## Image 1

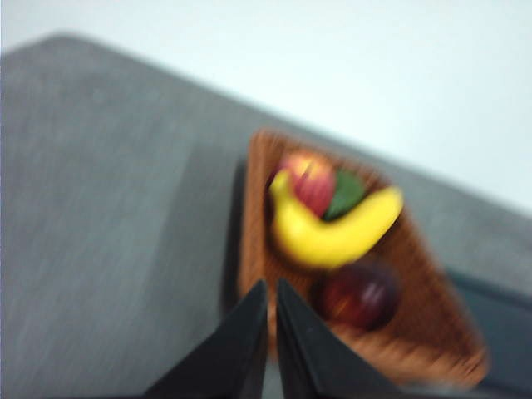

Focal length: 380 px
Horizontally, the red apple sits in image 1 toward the right.
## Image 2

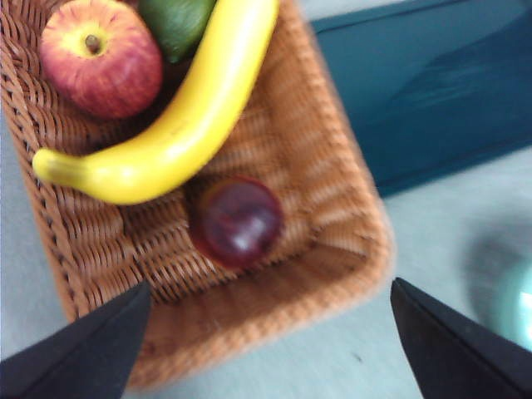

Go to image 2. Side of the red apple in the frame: left.
